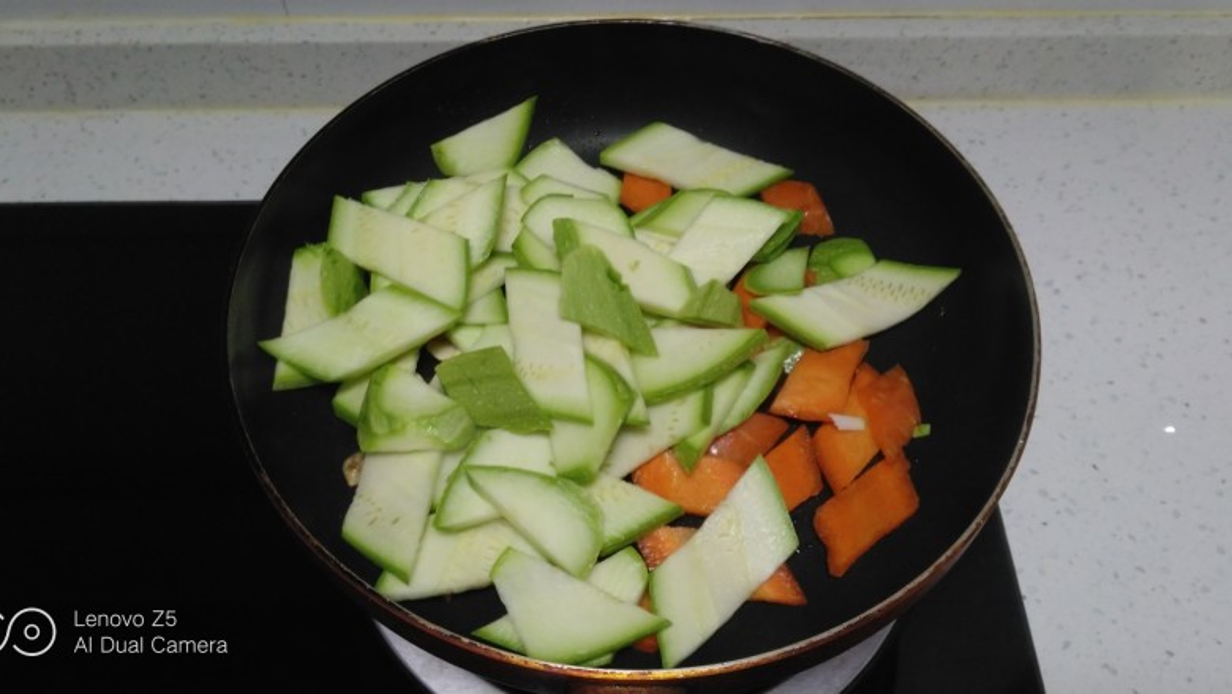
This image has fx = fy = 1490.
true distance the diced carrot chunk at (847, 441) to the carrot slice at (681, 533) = 63 mm
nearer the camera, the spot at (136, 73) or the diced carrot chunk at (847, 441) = the diced carrot chunk at (847, 441)
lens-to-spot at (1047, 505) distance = 528 mm
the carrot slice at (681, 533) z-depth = 478 mm
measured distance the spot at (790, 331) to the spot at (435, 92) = 160 mm
